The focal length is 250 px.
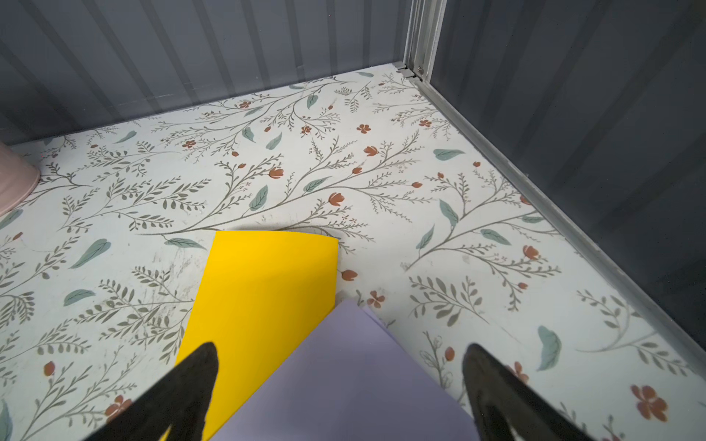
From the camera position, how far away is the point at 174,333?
17.7 centimetres

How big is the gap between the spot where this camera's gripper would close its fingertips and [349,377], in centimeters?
5.7

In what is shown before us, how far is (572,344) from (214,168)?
1.125 ft

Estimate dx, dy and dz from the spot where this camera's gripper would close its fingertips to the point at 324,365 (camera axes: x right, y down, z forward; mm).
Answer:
(-11, 31, 50)

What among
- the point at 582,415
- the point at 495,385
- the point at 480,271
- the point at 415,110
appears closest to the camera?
the point at 495,385

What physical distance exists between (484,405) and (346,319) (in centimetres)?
8.7

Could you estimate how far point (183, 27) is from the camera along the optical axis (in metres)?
0.314

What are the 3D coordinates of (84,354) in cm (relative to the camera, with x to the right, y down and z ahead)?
(-17.9, 8.9, 17.1)

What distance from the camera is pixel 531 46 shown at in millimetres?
258

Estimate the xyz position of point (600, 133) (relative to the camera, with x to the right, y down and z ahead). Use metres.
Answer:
(0.230, -0.068, 0.219)

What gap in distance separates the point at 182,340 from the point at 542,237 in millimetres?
291

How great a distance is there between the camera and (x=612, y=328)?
17.0cm

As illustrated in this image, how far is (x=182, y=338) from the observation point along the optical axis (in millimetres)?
166

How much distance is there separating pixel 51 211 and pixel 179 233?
0.475ft

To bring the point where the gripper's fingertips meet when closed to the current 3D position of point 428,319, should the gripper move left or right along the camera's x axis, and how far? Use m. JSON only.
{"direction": "right", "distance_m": 0.061}

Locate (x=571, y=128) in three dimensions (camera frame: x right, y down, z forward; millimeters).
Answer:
(223, -80, 240)

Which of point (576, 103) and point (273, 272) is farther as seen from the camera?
point (576, 103)

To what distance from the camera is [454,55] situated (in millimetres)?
362

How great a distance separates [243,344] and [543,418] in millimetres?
157

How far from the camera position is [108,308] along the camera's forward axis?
0.190 meters

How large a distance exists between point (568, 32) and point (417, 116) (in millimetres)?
152

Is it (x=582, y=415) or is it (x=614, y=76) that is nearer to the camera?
(x=582, y=415)

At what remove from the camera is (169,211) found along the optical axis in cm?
24.4

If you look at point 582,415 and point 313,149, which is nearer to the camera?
point 582,415

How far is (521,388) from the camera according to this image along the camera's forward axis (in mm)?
70

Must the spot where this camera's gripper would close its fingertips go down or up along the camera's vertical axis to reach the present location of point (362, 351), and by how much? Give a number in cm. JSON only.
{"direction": "down", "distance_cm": 2.4}

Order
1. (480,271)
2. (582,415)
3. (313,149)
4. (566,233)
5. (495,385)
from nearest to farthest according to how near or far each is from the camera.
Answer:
(495,385)
(582,415)
(480,271)
(566,233)
(313,149)
